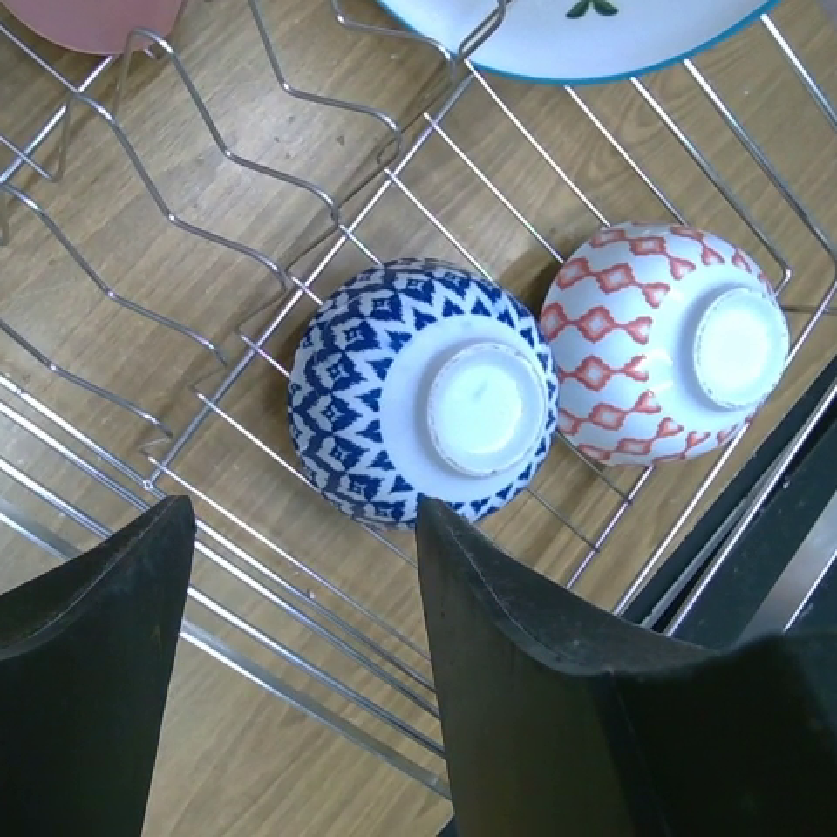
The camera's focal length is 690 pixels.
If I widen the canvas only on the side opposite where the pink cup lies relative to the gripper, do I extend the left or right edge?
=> right
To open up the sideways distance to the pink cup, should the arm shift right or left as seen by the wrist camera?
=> right
